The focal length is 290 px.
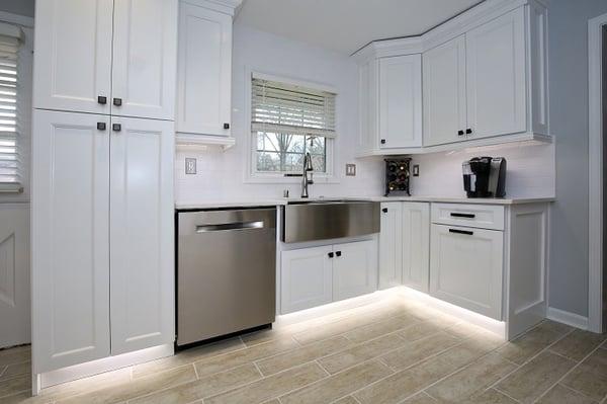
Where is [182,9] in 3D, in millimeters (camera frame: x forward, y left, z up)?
(2012, 826, 1313)

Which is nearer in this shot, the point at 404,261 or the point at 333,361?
the point at 333,361

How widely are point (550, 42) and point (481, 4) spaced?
60cm

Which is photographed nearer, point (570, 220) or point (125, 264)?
point (125, 264)

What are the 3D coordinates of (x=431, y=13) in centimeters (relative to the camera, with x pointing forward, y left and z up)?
(242, -105, 155)

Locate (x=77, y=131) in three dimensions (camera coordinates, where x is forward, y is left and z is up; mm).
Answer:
(1510, 1159, 363)

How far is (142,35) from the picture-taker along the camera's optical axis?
5.39ft

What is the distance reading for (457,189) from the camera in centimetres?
288

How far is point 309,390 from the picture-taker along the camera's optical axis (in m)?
1.50

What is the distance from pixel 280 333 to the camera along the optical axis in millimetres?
2113

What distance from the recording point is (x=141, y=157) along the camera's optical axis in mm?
1638

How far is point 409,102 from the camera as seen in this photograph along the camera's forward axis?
2859 millimetres

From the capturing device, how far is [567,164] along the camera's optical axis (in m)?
2.22

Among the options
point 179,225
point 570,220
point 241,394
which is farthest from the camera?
point 570,220

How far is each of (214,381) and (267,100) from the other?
7.30 feet

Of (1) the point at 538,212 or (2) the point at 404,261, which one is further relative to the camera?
(2) the point at 404,261

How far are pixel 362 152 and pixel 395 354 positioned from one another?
6.33 ft

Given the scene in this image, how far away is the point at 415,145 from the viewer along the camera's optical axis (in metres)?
2.86

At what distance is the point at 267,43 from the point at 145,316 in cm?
241

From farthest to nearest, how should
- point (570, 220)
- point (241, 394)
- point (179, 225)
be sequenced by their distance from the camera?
point (570, 220), point (179, 225), point (241, 394)

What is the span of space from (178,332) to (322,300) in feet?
3.47

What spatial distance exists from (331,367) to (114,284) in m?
1.29

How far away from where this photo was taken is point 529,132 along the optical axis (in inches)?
82.7
